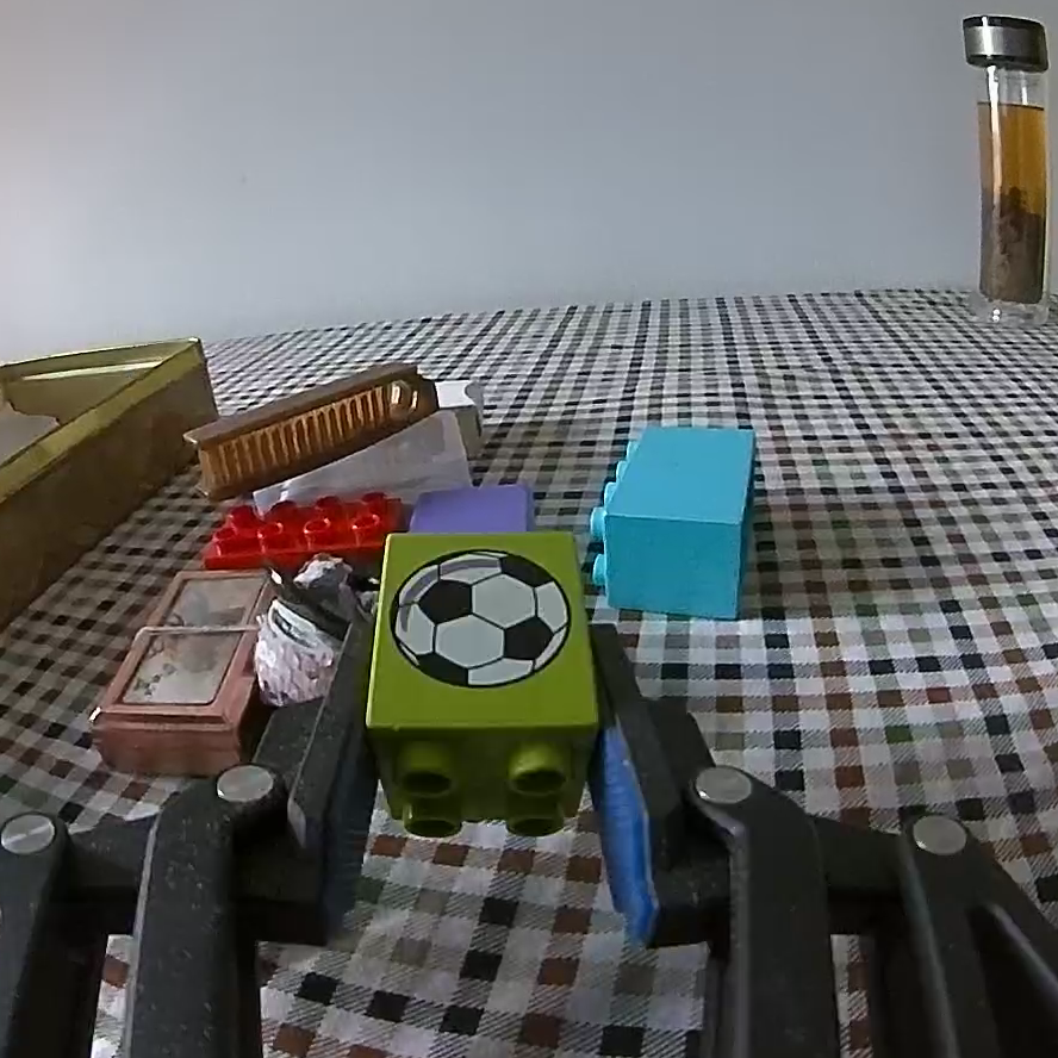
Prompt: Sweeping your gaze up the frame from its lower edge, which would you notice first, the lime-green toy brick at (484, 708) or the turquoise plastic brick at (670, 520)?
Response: the lime-green toy brick

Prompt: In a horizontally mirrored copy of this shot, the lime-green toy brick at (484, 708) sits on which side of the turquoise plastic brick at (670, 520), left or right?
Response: right

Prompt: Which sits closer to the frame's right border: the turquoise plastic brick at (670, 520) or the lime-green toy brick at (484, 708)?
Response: the turquoise plastic brick

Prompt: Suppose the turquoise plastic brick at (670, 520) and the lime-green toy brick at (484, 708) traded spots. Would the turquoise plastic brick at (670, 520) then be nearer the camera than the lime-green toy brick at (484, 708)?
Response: yes

